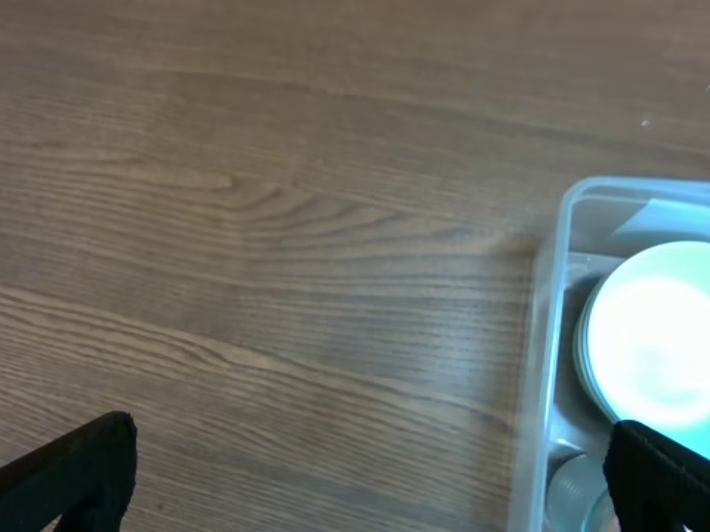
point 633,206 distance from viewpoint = 26 centimeters
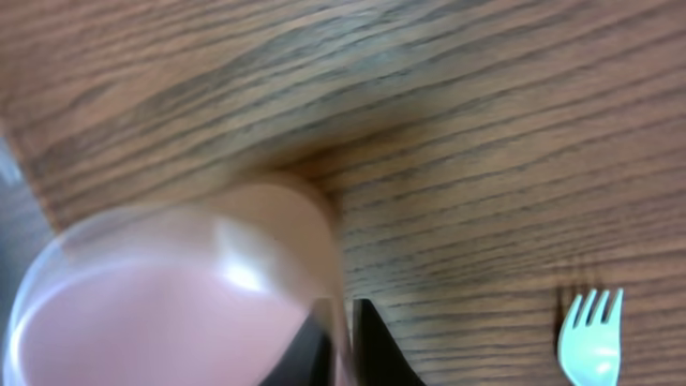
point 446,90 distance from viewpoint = 14 centimeters
